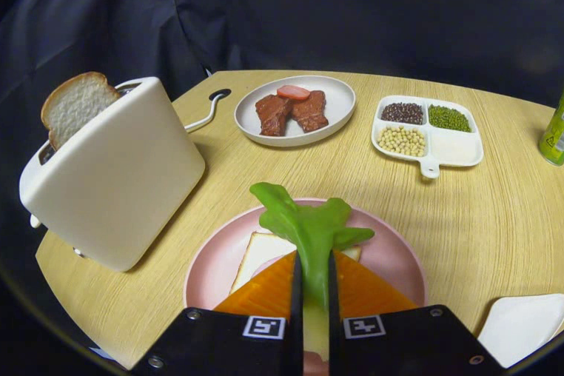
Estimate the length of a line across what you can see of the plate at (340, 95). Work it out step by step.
True size ≈ 20.9 cm
Edges: (237, 124), (355, 97)
Size in pixels = √((355 − 237)² + (124 − 97)²) = 121 px
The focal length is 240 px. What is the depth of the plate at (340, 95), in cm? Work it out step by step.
Distance from the camera = focal length × true size ÷ size in pixels = 240 × 20.9 ÷ 121 = 41.5 cm
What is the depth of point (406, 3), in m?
0.419
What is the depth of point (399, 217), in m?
0.239
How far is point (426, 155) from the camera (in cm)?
28.2
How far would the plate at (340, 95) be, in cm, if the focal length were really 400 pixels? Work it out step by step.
Distance from the camera = focal length × true size ÷ size in pixels = 400 × 20.9 ÷ 121 = 69.1 cm
